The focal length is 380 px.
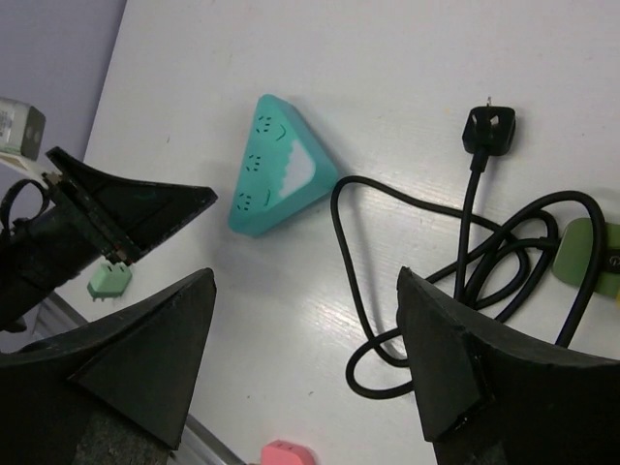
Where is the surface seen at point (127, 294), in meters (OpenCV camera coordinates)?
(-0.278, 0.093, 0.552)

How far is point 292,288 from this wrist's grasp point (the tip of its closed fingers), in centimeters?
25.2

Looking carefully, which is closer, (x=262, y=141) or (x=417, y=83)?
(x=417, y=83)

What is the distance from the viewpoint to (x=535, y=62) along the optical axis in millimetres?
295

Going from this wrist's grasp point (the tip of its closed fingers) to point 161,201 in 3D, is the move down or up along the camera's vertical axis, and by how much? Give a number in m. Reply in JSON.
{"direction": "up", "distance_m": 0.042}

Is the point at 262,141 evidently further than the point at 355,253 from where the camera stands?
Yes

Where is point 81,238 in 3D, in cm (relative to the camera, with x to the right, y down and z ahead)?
(-19.1, 0.7, 30.5)

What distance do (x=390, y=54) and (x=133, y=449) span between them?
1.217 ft

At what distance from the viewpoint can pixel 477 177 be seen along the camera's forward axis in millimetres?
291

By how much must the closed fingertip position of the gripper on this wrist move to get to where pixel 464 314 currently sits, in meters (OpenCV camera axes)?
(0.043, 0.003, -0.053)

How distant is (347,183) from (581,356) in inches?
12.30

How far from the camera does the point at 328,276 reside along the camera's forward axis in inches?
14.74

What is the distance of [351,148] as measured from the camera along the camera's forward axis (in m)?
0.376

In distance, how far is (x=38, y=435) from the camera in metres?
0.061

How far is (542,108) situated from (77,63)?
27.03 inches

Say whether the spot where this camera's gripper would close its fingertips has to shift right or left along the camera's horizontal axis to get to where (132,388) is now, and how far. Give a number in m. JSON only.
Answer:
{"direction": "left", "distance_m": 0.037}

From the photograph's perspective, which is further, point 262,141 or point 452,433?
point 262,141

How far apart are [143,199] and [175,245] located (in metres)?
0.211

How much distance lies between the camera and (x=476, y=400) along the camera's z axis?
0.237 ft

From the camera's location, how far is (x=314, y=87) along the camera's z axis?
0.408m

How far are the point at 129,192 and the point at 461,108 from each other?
28.2cm

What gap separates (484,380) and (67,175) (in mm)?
304

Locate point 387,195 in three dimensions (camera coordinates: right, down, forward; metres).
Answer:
(0.065, -0.032, 0.350)

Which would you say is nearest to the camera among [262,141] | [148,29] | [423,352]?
[423,352]

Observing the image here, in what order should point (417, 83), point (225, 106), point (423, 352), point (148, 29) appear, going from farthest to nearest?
point (148, 29)
point (225, 106)
point (417, 83)
point (423, 352)

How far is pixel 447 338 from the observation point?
3.49 inches

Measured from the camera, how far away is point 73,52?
0.616 meters
